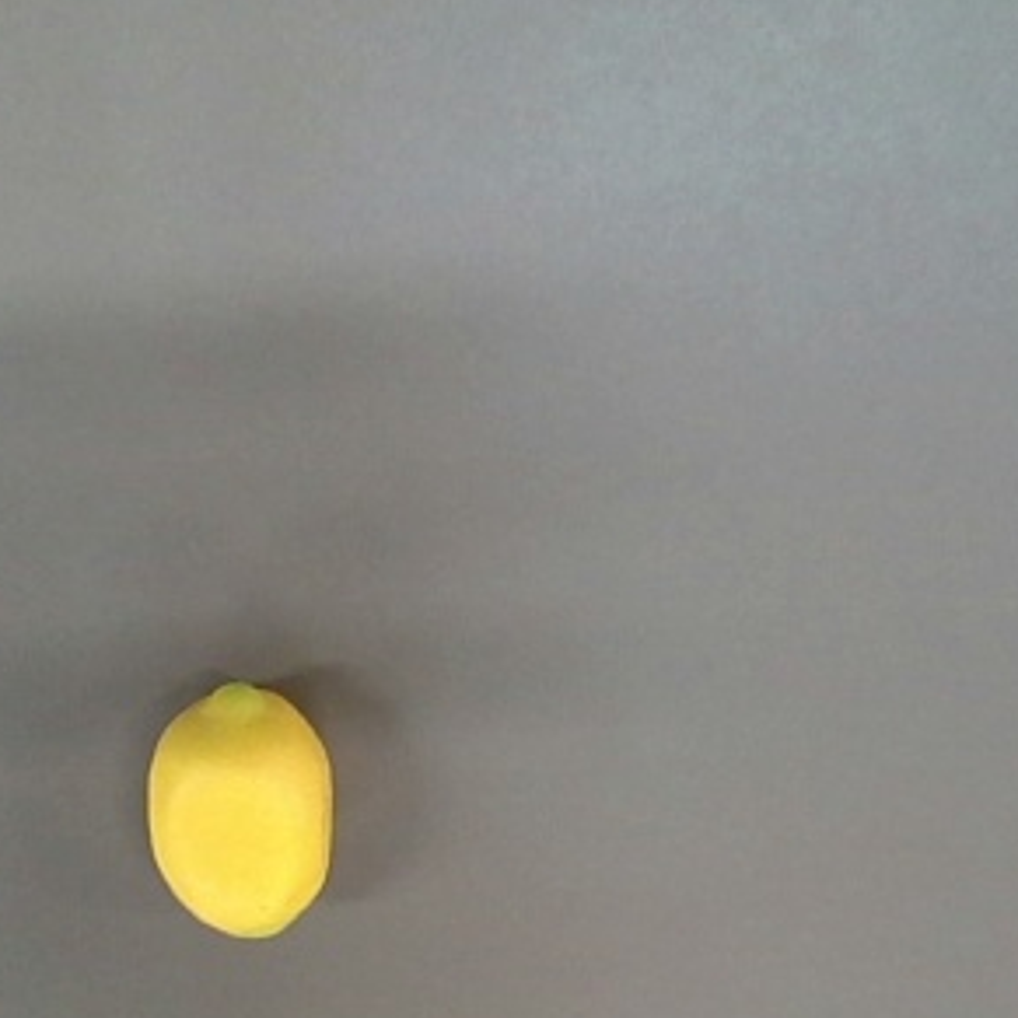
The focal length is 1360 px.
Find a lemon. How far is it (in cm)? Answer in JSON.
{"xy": [239, 809], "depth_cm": 44.6}
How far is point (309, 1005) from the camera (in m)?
0.528
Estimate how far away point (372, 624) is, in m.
0.476
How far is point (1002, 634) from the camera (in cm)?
47.8
